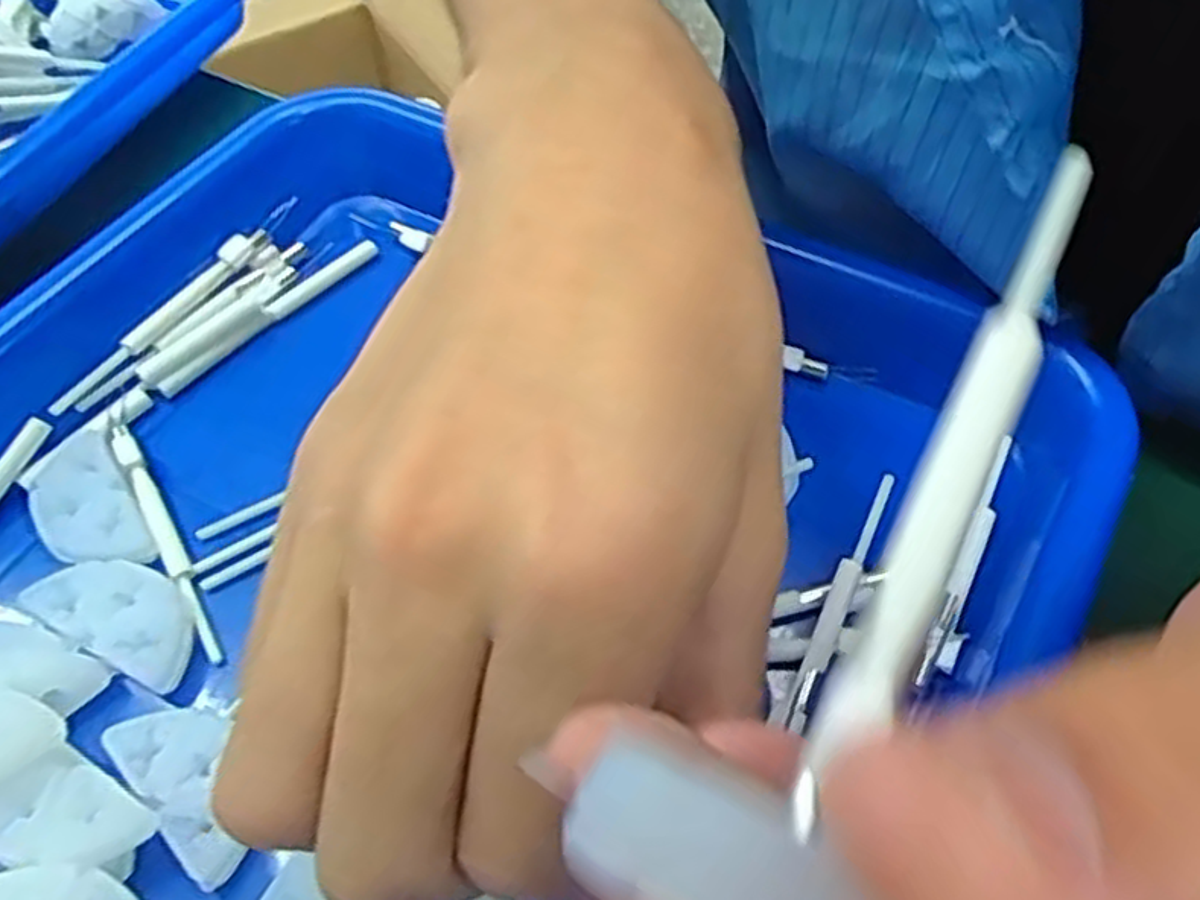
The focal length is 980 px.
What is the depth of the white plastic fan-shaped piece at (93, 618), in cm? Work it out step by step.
Edge pixels: (26, 588), (180, 683)
Real size ≈ 3.8 cm
Size in the image = √((180 - 26)² + (683 - 588)²) = 181 px
Depth = focal length × real size / size in the image = 980 × 3.8 / 181 = 20.6 cm
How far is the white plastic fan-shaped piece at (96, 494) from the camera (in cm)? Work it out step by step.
Edge pixels: (85, 427), (143, 562)
Real size ≈ 3.3 cm
Size in the image = √((143 - 85)² + (562 - 427)²) = 147 px
Depth = focal length × real size / size in the image = 980 × 3.3 / 147 = 22.0 cm
